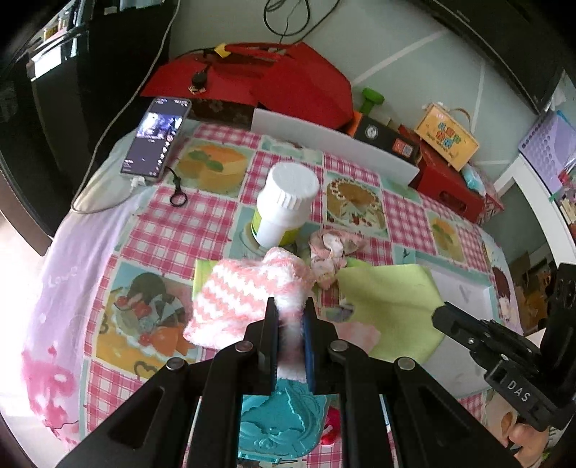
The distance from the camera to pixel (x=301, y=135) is 42 cm.
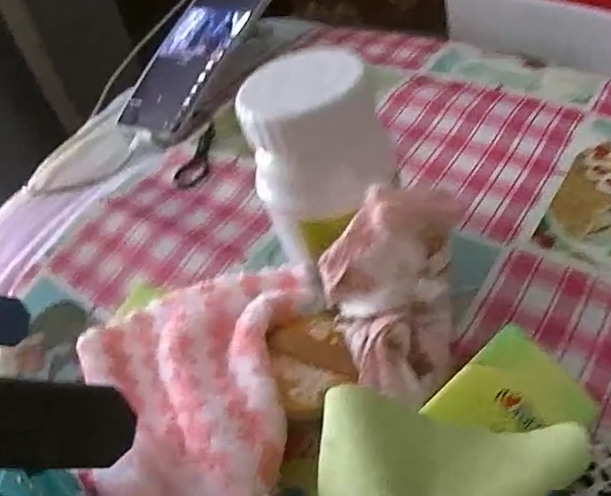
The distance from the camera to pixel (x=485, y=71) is 35 cm.
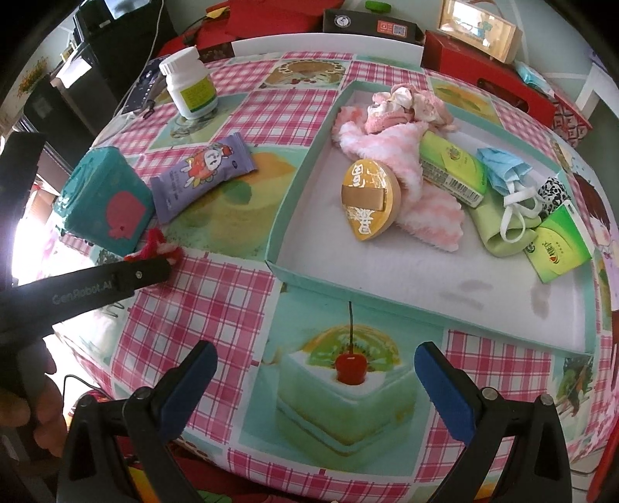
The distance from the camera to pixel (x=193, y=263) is 17 cm.
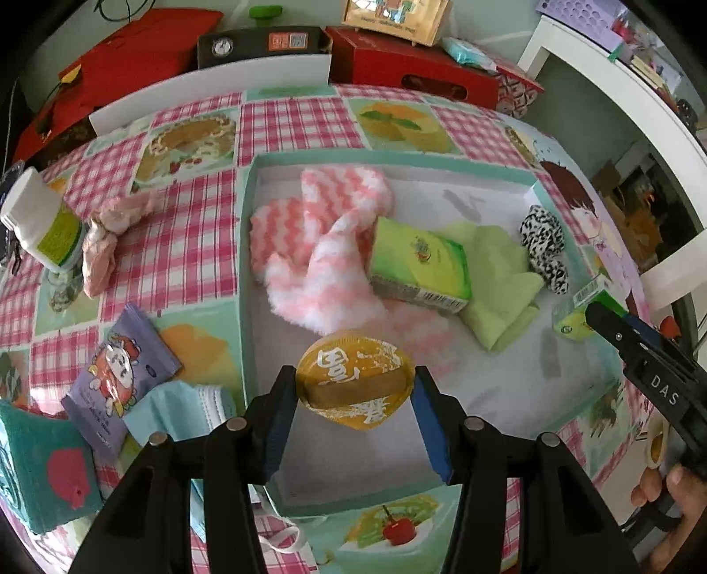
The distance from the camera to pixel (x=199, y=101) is 23 cm.
